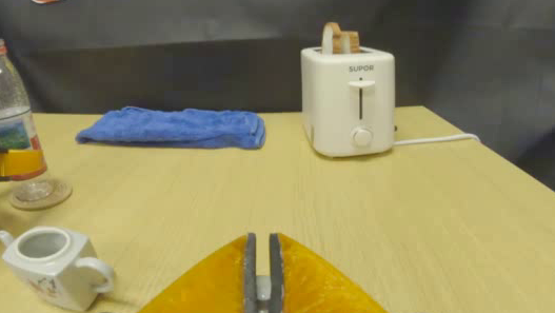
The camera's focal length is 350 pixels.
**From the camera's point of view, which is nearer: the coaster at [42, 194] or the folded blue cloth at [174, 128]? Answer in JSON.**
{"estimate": "coaster"}

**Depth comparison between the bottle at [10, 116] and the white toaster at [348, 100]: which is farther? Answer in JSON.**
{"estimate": "white toaster"}

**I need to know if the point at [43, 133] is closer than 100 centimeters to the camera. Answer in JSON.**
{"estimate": true}

